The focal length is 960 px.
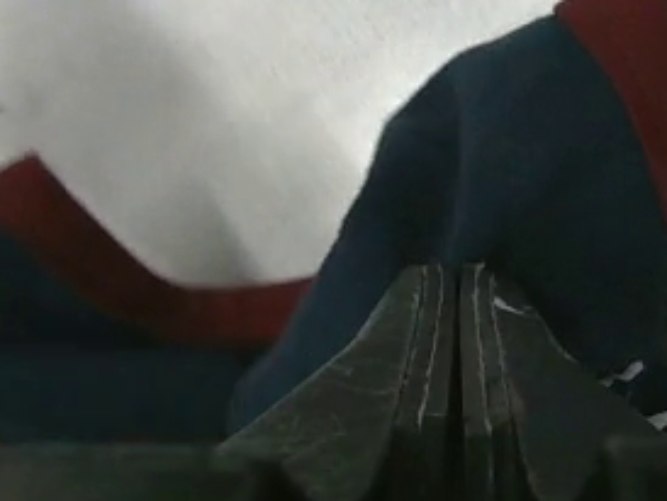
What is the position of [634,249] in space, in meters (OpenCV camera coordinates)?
(0.051, 0.000, 0.158)

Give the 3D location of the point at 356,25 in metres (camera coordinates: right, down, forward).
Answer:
(0.008, -0.075, 0.317)

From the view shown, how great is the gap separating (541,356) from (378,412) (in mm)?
23

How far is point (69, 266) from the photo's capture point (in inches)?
9.59

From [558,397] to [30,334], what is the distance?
180 millimetres

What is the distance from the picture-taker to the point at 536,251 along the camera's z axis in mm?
150

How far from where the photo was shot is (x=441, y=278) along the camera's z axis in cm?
13.8

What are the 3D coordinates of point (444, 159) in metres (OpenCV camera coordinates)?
(0.019, -0.015, 0.160)

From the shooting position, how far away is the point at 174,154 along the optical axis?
1.147 ft

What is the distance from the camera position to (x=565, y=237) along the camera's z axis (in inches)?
6.00

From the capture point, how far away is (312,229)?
0.329 m

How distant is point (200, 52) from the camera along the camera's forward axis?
343 millimetres

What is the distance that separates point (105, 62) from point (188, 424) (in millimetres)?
165

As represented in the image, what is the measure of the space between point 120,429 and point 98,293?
1.35 inches

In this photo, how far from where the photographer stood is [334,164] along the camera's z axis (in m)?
0.324

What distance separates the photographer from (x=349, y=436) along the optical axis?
84 mm
